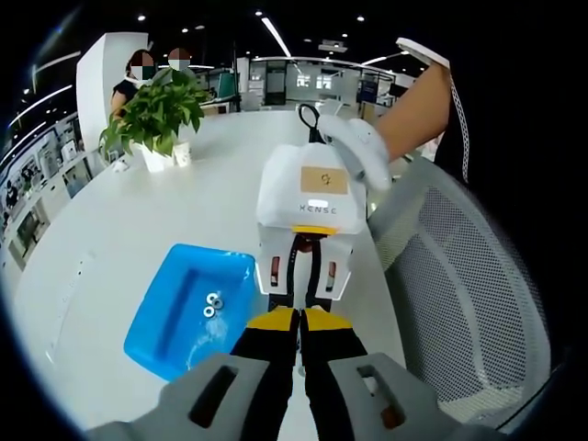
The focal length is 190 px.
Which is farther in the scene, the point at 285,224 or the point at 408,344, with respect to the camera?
the point at 408,344

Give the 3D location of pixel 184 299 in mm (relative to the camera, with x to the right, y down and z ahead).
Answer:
(-152, 107, 213)

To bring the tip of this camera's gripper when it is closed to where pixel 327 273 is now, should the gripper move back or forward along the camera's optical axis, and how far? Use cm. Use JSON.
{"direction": "forward", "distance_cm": 4.6}

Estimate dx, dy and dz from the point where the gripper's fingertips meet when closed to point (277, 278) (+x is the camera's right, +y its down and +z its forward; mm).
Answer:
(-20, -8, 46)

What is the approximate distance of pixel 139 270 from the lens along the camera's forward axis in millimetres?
236

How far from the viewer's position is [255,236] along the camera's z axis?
31.8 cm

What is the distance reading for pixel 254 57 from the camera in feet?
13.296

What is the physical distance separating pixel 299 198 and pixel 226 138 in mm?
826

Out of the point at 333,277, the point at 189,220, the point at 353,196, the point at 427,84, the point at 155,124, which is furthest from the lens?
the point at 155,124

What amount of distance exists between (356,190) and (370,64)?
631.7 cm

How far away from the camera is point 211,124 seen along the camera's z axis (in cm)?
106.7

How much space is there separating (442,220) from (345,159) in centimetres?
22.4

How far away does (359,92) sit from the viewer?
14.689 feet

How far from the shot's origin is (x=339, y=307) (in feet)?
0.738

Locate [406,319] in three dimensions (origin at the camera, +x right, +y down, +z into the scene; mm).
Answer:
(162, 146, 226)

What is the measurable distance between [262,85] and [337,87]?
2.176 m

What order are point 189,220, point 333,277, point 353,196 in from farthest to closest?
point 189,220 → point 333,277 → point 353,196

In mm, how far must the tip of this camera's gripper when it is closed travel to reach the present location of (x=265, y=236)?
71

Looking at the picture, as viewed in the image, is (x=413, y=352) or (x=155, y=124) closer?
(x=413, y=352)

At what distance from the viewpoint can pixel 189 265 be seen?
235 mm

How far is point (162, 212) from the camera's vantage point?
1.161 ft

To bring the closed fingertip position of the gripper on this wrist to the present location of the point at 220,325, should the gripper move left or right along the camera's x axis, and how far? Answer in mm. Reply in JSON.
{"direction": "left", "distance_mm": 94}

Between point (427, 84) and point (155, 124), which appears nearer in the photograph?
point (427, 84)

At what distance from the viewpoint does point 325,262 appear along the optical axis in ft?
0.533

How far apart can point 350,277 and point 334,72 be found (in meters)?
5.989

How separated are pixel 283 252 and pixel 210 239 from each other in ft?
0.645

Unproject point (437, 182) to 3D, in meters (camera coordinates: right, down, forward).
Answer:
(0.220, -0.060, 0.240)
